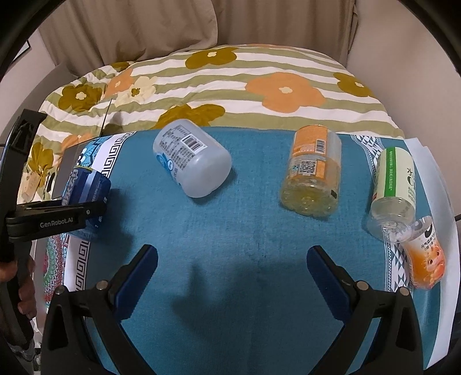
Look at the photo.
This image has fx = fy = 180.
Q1. Which half of the photo should I crop off to remove the orange cup at [313, 177], right or left?
A1. right

Q2. If the robot finishes with the orange cup at [313, 177] and moves on to the white-blue cup at [192, 163], is its sideways motion in the image to the right or left?
A2. left

